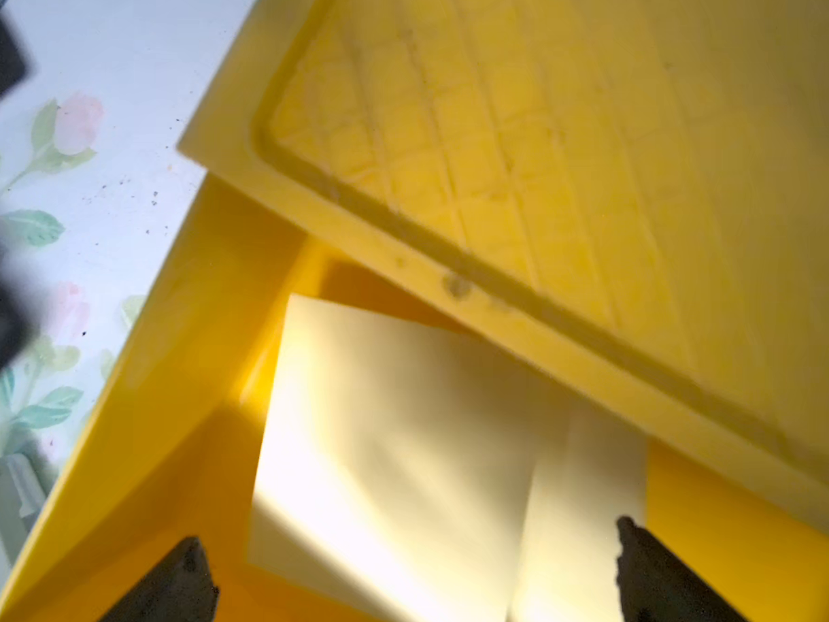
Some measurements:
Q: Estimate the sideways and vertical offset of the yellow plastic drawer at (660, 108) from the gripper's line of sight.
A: 1.7 inches right, 3.1 inches up
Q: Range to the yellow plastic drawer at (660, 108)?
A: 3.1 inches
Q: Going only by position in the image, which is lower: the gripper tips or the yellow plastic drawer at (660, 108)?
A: the gripper tips
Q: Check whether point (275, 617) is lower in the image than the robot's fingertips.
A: yes
